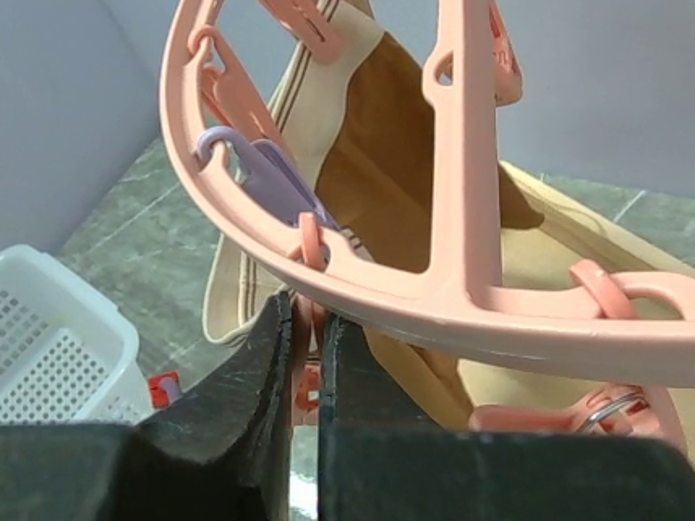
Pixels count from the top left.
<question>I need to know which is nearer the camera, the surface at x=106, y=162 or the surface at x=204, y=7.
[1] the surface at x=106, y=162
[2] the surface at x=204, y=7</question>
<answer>[2] the surface at x=204, y=7</answer>
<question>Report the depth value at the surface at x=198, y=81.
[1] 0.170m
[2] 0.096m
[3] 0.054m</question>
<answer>[1] 0.170m</answer>
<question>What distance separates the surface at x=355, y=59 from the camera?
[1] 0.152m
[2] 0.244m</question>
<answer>[2] 0.244m</answer>
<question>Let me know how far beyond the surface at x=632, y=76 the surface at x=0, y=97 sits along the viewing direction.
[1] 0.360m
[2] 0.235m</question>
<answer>[2] 0.235m</answer>
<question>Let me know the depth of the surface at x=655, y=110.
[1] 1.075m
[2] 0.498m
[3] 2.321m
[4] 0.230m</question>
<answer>[2] 0.498m</answer>
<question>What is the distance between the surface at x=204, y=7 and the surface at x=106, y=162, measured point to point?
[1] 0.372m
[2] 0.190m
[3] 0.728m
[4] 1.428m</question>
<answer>[3] 0.728m</answer>
